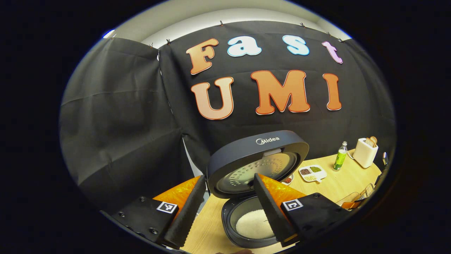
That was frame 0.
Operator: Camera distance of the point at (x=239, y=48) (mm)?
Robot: 628 mm
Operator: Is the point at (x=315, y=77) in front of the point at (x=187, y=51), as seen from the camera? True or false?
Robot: True
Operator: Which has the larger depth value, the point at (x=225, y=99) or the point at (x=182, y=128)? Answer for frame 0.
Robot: The point at (x=182, y=128)
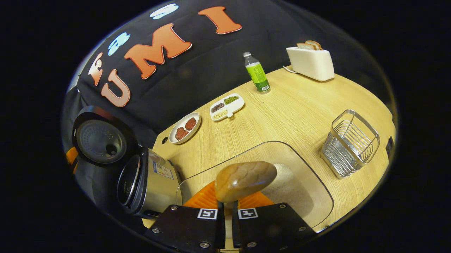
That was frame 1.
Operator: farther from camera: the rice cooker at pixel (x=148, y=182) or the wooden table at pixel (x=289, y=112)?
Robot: The wooden table
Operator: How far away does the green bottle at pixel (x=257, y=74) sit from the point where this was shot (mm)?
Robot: 373 mm
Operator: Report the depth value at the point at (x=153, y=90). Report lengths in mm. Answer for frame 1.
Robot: 576 mm
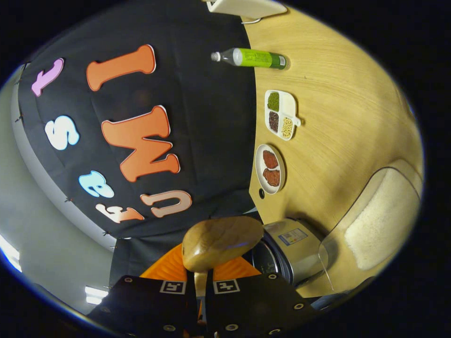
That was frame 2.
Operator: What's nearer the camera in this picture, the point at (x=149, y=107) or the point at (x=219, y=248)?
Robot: The point at (x=219, y=248)
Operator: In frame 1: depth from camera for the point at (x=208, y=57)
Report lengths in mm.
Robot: 512 mm
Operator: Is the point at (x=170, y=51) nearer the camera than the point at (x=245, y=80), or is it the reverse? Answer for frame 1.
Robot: The point at (x=170, y=51)
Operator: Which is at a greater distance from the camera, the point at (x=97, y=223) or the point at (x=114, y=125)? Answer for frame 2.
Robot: The point at (x=97, y=223)
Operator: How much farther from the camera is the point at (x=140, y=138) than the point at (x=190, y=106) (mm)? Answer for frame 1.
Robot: 149 mm
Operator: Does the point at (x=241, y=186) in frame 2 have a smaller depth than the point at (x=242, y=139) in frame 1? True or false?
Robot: False
